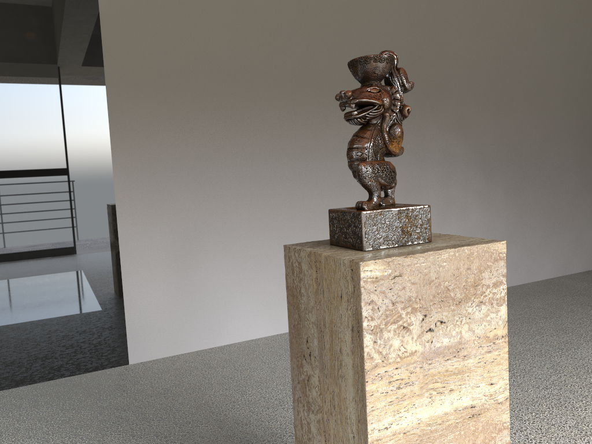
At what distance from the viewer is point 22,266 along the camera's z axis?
86.0 inches

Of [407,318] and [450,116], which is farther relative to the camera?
[450,116]

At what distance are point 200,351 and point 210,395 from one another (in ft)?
1.76

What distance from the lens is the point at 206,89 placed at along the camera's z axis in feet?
8.20

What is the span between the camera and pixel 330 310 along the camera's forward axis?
3.00 feet

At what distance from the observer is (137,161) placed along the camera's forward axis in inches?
93.4

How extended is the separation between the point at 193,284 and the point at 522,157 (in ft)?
7.83

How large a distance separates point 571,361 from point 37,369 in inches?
89.8

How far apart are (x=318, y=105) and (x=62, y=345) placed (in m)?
1.73

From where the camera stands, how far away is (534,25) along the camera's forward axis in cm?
348

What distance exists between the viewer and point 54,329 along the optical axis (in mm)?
2251

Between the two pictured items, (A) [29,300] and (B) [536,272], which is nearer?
(A) [29,300]

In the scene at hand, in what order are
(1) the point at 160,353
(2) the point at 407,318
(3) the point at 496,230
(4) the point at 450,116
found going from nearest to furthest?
(2) the point at 407,318
(1) the point at 160,353
(4) the point at 450,116
(3) the point at 496,230

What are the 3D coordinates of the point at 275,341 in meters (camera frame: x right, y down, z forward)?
(-0.10, 0.64, 2.62)

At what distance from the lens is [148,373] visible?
2.27 meters

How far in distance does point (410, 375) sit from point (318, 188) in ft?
6.49

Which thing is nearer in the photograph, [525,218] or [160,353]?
[160,353]

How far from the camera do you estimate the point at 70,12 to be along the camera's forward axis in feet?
7.28

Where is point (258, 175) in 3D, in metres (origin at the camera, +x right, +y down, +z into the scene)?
(-0.20, -0.21, 2.64)

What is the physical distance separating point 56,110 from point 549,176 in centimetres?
316

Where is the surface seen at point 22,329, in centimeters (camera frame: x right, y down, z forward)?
(-117, 48, 220)

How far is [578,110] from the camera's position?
373 centimetres

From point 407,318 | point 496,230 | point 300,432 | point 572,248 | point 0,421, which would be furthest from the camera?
point 572,248
